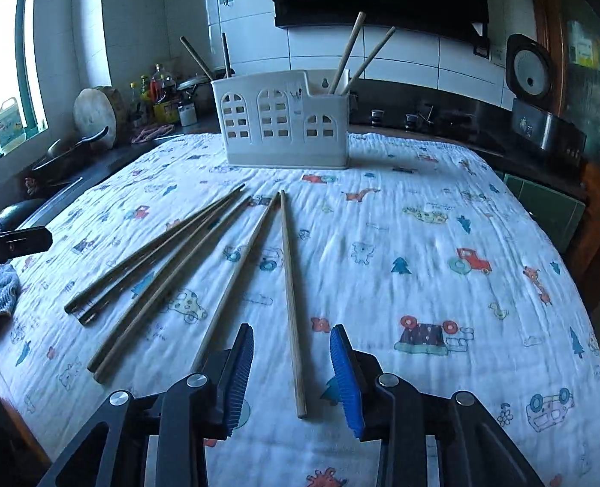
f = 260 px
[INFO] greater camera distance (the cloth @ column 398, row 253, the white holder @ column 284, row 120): The white holder
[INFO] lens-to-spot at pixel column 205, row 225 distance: 25.5 cm
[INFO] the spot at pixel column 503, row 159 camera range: 55.5 cm
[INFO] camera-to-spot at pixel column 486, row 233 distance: 23.1 cm
